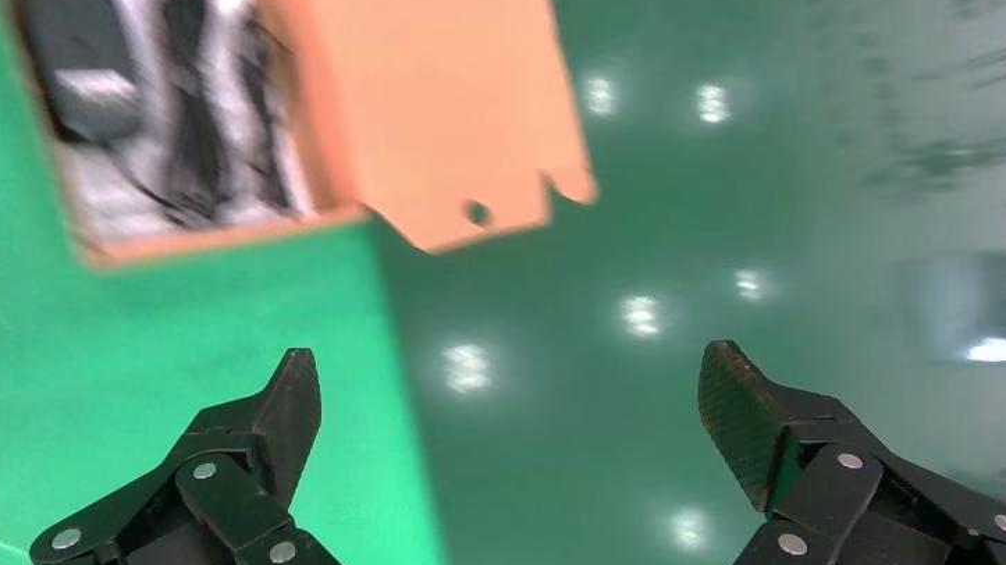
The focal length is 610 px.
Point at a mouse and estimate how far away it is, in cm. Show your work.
Location: (74, 31)
Endpoints: (38, 76), (130, 49)
Span in the image = sqrt((130 - 38)^2 + (76 - 49)^2) = 96 px
True span: about 5.5 cm
Depth = focal length * true span / span in the image = 610 * 5.5 / 96 = 34.9 cm
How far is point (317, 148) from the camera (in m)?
0.45
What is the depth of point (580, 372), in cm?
62.8
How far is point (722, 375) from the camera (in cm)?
13.8
